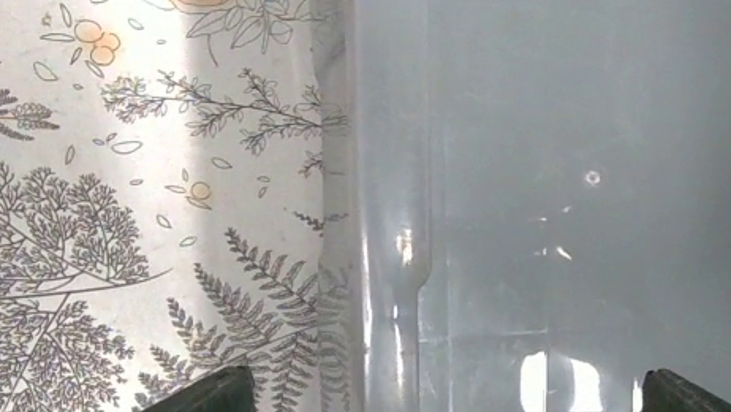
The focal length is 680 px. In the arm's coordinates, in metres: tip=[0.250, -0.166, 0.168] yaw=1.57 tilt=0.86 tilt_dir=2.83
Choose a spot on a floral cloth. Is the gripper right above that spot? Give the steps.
Floral cloth: pixel (57, 114)
Going straight down, the gripper lands at: (333, 315)
Gap right in the picture ~ -0.105 m
Gap up in the picture ~ 0.081 m
Picture right, in the arm's axes = (cos(yaw), sin(yaw)) = (cos(1.57), sin(1.57)) = (0.001, 1.000)
Picture up, in the arm's axes = (-sin(yaw), cos(yaw)) = (-1.000, 0.001)
Move = gap right * picture right + gap up * picture up = -0.105 * (0.001, 1.000) + 0.081 * (-1.000, 0.001) = (-0.081, -0.105) m
Goal = tip + move = (0.250, -0.166) + (-0.081, -0.105) = (0.169, -0.271) m
Length of the move = sqrt((-0.081)**2 + (-0.105)**2) = 0.133 m
Lined up (within 0.02 m)? 0.133 >= 0.02, so no
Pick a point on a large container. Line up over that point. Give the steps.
Large container: pixel (709, 113)
Going straight down, the gripper lands at: (333, 315)
Gap right in the picture ~ 0.197 m
Gap up in the picture ~ 0.100 m
Picture right, in the arm's axes = (cos(yaw), sin(yaw)) = (cos(1.57), sin(1.57)) = (0.001, 1.000)
Picture up, in the arm's axes = (-sin(yaw), cos(yaw)) = (-1.000, 0.001)
Move = gap right * picture right + gap up * picture up = 0.197 * (0.001, 1.000) + 0.100 * (-1.000, 0.001) = (-0.100, 0.197) m
Goal = tip + move = (0.250, -0.166) + (-0.100, 0.197) = (0.150, 0.031) m
Length of the move = sqrt((-0.100)**2 + 0.197**2) = 0.221 m
Lined up before the move (within 0.02 m)? 0.221 >= 0.02, so no
